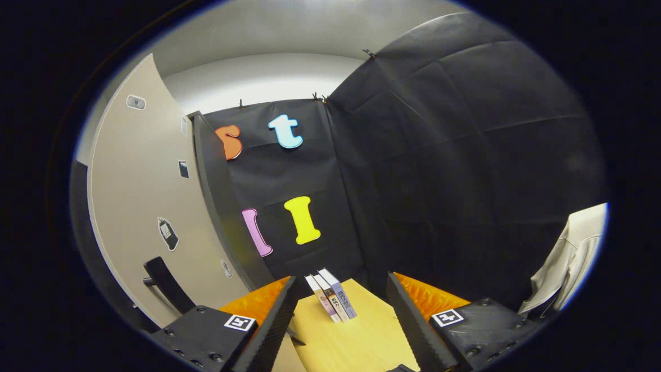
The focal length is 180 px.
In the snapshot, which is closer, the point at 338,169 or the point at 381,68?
the point at 381,68

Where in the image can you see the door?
[141,214]

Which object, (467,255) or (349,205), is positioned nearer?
(467,255)

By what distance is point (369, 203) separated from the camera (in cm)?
27.4

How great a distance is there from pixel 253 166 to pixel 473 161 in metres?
0.278

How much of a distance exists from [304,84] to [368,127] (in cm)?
21.4

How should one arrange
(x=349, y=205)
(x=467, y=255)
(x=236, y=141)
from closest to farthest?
(x=467, y=255) → (x=236, y=141) → (x=349, y=205)

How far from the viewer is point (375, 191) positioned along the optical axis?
256 millimetres

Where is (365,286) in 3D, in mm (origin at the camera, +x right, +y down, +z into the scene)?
(69, 229, 308)

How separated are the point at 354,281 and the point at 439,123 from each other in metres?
0.248

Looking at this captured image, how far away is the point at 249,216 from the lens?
242mm

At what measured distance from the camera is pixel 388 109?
0.640 feet

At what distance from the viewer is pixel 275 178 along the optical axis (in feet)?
0.881

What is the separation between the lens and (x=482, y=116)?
0.343 feet

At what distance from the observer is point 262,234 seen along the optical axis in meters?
0.246

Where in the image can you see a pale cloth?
(568, 265)

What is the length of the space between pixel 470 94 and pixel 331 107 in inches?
9.90

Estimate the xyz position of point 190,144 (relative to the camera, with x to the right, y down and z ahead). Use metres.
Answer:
(-0.095, -0.034, 0.093)

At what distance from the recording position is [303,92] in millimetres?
326
